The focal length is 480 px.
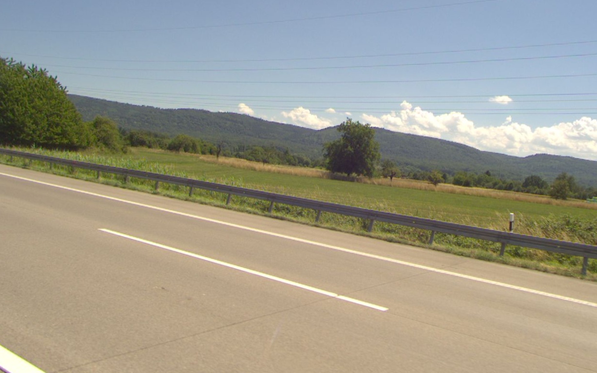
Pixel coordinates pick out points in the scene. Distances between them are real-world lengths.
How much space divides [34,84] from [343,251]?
53.3 metres

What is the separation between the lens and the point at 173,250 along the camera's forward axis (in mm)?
7997

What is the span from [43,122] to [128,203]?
148ft

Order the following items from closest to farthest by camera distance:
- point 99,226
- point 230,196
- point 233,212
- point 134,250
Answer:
1. point 134,250
2. point 99,226
3. point 233,212
4. point 230,196

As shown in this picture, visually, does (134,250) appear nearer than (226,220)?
Yes

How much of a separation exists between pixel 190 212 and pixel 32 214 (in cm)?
467

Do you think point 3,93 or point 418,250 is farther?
point 3,93

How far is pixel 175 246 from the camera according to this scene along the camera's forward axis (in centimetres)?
844

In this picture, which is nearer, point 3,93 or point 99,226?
point 99,226

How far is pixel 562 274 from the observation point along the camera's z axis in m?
10.7

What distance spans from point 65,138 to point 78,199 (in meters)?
49.4

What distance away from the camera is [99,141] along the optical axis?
7302 centimetres

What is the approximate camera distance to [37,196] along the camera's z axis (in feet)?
44.5

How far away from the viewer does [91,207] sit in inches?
494

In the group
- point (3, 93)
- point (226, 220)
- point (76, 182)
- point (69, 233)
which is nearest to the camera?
point (69, 233)

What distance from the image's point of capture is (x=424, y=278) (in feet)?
27.1

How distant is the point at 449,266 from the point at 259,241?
4.09 m

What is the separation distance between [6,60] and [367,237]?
58.1m

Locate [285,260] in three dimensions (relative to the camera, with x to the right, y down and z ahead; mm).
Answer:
(-201, 1244, 8338)

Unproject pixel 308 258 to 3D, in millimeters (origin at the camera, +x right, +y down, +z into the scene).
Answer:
(195, 1276, 8802)

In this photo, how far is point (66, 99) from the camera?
57.3 meters

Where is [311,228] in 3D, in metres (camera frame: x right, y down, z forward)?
(0.40, 1.20, 14.11)

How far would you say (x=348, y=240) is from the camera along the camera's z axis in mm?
12422
